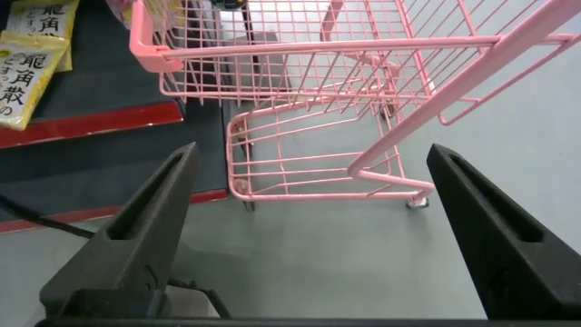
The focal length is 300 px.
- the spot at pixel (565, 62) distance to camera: 1.21 meters
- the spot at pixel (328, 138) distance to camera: 1.09 meters
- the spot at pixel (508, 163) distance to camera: 1.09 meters
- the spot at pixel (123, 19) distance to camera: 0.58 meters
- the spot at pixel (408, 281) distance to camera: 0.96 meters
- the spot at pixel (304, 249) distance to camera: 0.98 meters
